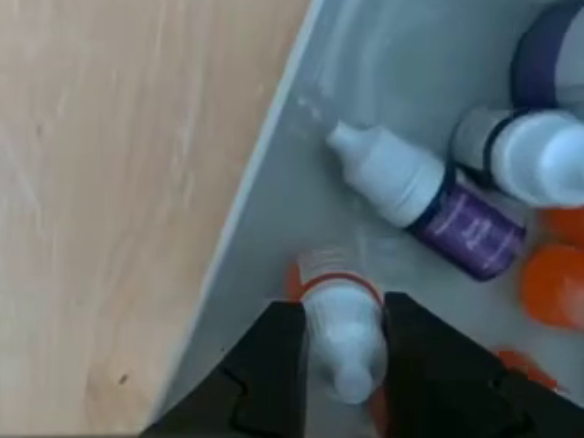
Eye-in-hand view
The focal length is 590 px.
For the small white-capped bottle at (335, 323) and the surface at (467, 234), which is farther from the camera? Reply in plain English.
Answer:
That would be the surface at (467, 234).
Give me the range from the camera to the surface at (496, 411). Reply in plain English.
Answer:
I'd say 6.3 cm.
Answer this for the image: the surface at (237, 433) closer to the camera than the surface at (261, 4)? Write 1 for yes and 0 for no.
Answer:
1
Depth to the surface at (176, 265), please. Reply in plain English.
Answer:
Estimated at 14.5 cm.
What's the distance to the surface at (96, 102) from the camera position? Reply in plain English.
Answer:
The camera is 13.5 cm from the surface at (96, 102).
